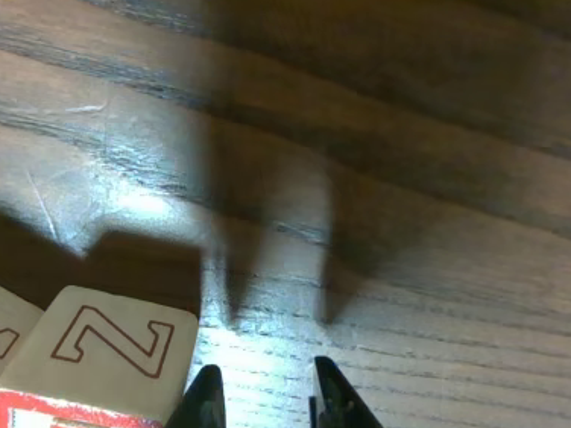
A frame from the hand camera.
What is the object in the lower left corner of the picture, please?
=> A block with an outlined letter.
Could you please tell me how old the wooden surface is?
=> I can't tell the age of the wooden surface from this photo.
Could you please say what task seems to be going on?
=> Possibly a gripper handling lettered blocks.
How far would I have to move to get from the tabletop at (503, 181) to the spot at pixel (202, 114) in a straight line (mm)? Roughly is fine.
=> 56
